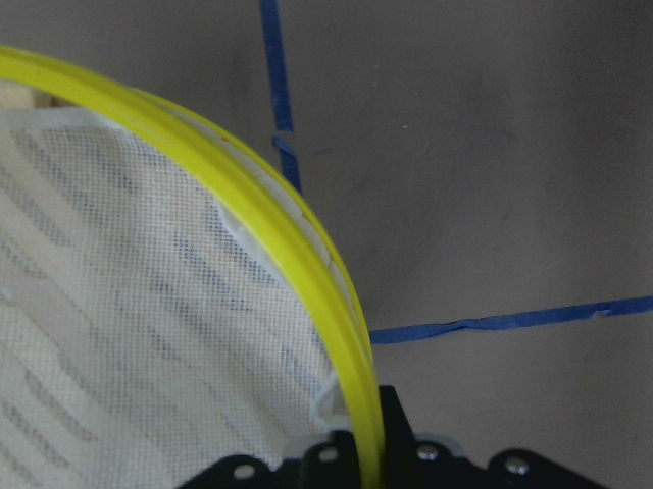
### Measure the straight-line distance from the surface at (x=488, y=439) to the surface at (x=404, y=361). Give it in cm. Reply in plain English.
Close to 7.9 centimetres.

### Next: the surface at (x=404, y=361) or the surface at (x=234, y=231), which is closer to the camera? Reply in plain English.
The surface at (x=234, y=231), I think.

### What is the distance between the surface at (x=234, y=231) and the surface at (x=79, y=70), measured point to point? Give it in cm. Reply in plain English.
Straight line: 5.6 centimetres.

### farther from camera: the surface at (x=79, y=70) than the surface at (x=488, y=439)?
No

